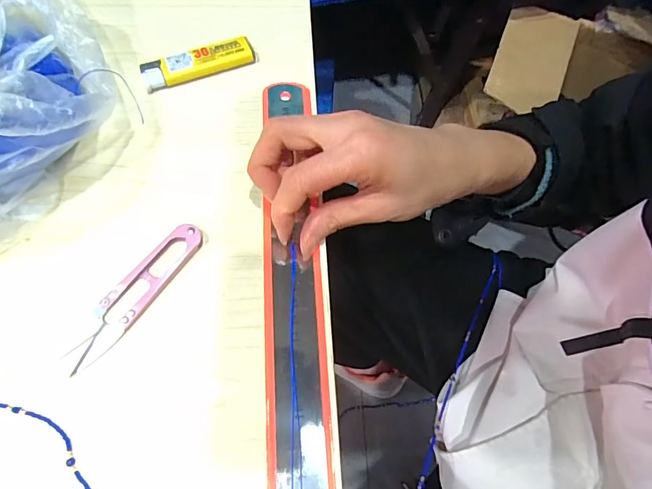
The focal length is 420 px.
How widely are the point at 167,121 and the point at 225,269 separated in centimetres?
11.9

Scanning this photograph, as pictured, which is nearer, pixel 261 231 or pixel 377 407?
pixel 261 231

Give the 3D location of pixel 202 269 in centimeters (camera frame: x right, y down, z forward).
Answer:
(-7.6, 1.5, 25.4)

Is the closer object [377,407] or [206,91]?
[206,91]

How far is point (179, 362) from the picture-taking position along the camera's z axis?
231mm

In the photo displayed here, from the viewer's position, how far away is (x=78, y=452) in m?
0.208

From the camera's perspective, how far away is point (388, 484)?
25.98 inches

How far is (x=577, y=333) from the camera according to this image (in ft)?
1.056

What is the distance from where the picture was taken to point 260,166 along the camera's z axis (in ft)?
0.780

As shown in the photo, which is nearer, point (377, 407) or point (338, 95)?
point (377, 407)

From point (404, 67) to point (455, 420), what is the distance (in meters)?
0.786

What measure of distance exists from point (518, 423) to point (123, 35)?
0.413m

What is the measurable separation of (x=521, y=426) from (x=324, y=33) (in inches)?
31.04

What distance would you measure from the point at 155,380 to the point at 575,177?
330 mm

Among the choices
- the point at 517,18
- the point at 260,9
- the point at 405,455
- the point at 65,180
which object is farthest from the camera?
the point at 405,455

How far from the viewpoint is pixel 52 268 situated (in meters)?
0.244

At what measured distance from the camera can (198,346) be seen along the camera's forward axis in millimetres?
236

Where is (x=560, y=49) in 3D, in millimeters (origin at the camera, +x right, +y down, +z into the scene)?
(300, -251, 571)

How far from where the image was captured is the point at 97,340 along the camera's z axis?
228 millimetres

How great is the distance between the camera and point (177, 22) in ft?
1.077

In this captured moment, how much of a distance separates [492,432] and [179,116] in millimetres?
318

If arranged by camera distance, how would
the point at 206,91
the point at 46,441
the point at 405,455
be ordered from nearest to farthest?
the point at 46,441 < the point at 206,91 < the point at 405,455

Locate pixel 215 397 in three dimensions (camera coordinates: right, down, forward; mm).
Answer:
(-60, 83, 228)
